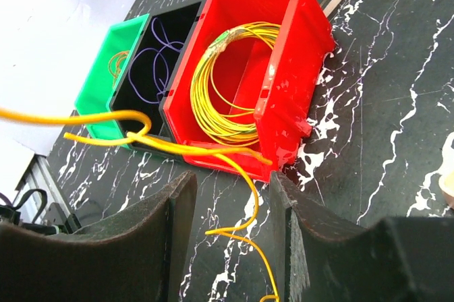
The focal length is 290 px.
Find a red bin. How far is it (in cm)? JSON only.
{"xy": [274, 74], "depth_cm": 21.2}
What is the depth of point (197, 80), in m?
0.284
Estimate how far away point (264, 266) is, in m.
0.249
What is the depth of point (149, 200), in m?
0.102
